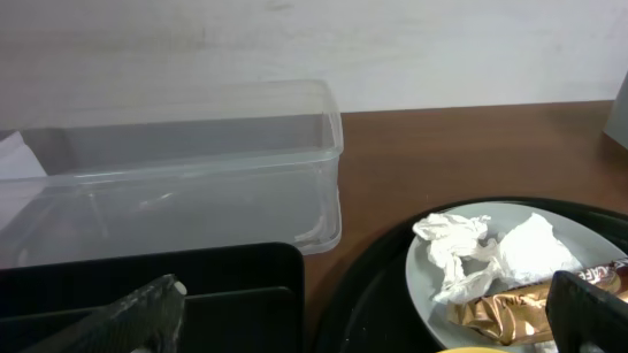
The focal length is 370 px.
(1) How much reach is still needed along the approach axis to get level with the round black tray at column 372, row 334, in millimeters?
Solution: about 117 mm
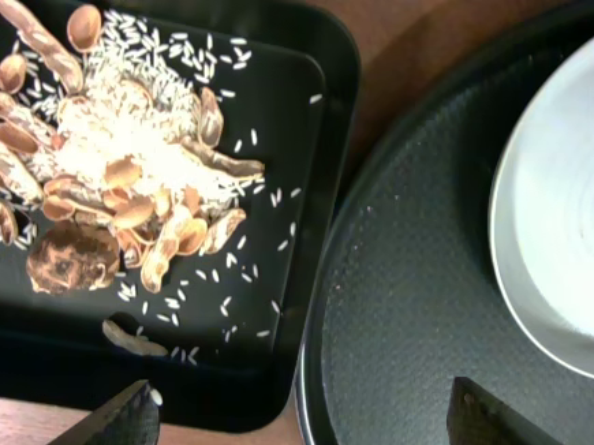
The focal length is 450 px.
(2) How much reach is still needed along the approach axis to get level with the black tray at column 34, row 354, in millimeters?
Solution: about 106 mm
